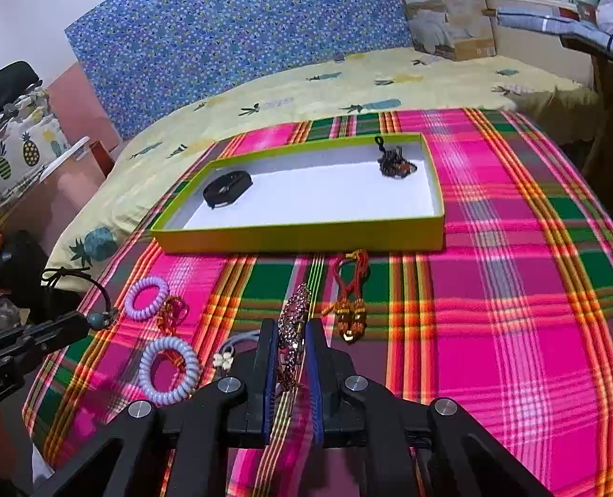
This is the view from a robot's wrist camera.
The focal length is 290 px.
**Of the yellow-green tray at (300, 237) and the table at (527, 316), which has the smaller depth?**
the table

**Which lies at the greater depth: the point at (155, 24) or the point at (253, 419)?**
the point at (155, 24)

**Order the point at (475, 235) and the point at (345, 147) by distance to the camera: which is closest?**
the point at (475, 235)

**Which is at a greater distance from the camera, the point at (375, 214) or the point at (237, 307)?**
the point at (375, 214)

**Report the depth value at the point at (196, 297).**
around 23.5 cm

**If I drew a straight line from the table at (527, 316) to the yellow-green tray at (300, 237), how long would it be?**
around 17.9 cm

